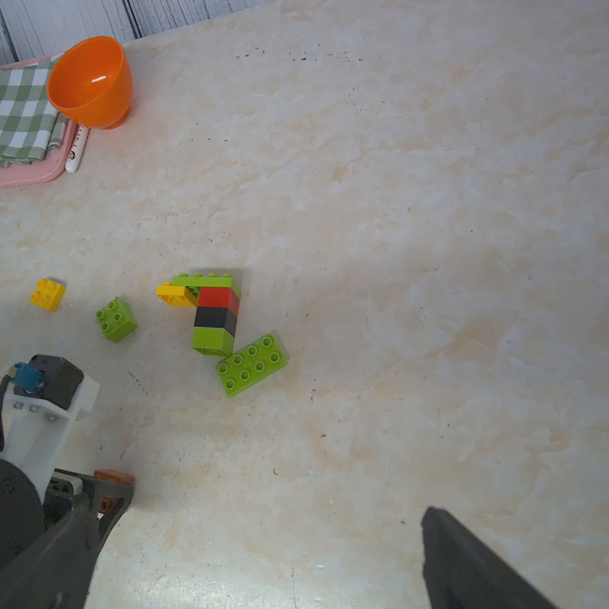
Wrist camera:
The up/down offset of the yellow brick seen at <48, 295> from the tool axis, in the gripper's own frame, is 6.4 cm down.
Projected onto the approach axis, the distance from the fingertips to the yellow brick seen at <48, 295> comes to 31.0 cm.
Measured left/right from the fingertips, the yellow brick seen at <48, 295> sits 25.3 cm left.
